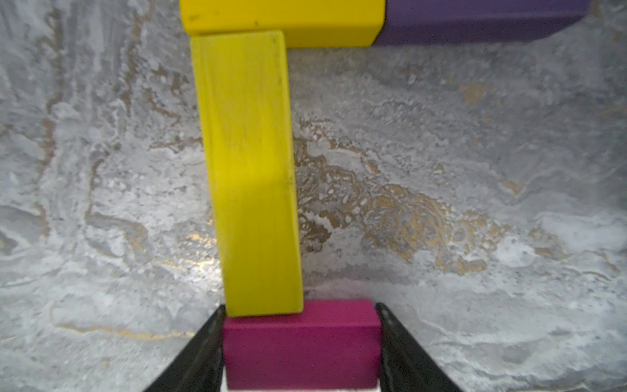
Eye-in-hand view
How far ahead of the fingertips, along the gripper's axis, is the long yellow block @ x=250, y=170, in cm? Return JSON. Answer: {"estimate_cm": 0.6}
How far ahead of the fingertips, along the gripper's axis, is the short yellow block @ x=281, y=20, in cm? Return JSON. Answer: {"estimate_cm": 1.8}
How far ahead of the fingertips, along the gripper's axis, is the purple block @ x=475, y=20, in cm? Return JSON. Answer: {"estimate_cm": 1.9}
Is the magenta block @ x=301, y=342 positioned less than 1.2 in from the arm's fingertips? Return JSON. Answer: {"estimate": true}
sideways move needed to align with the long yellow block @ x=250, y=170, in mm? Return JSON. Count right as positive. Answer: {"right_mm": -18}
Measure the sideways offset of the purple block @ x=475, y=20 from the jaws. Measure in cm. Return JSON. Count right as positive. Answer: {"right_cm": 5.2}
